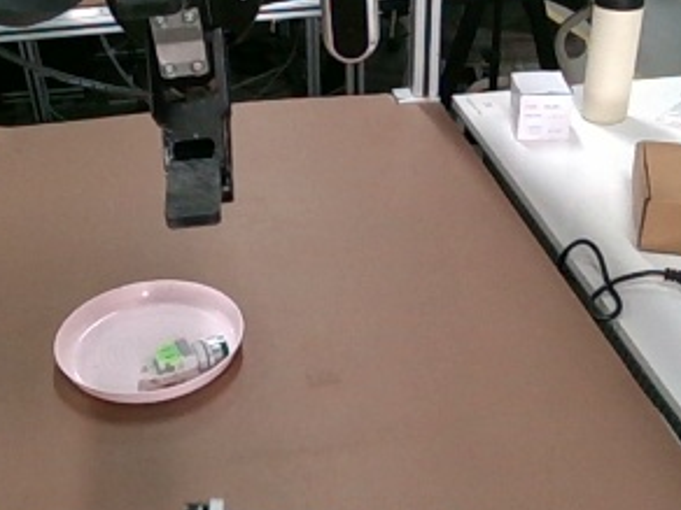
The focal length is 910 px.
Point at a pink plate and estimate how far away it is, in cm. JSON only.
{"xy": [108, 338], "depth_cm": 90.0}
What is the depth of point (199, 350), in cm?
86.5
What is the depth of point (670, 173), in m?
1.06
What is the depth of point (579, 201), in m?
1.13
